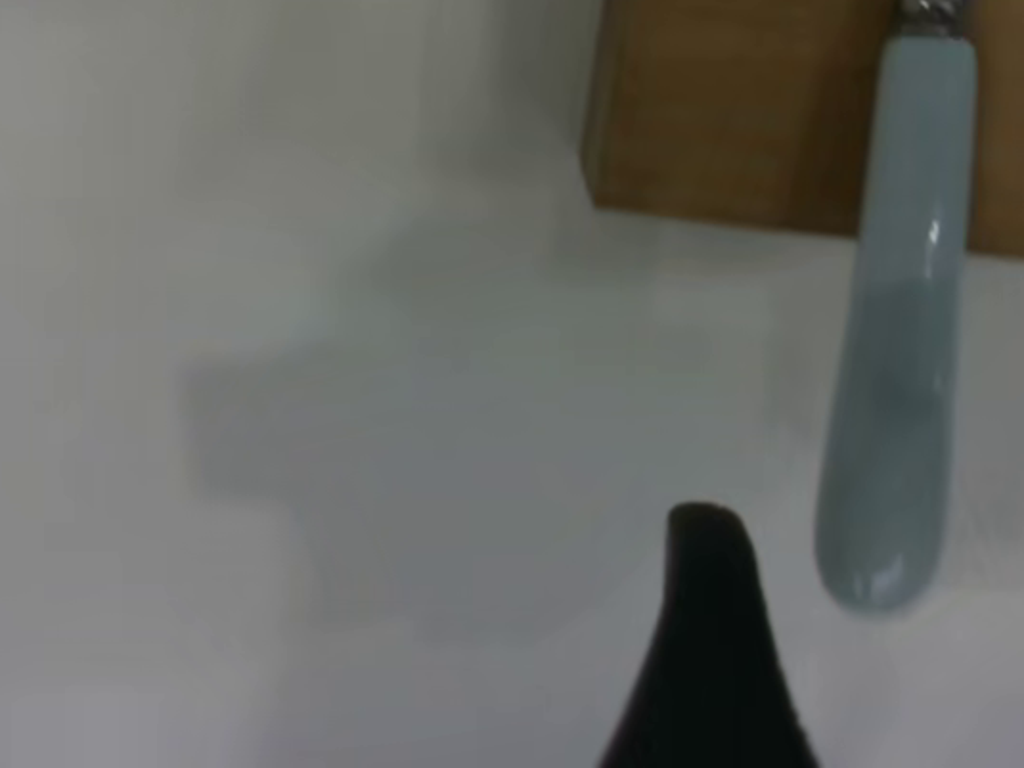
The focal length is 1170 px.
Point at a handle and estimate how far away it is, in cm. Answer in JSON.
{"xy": [898, 558], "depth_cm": 12.4}
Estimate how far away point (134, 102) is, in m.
0.158
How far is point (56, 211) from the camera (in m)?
0.162
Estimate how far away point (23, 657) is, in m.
0.182
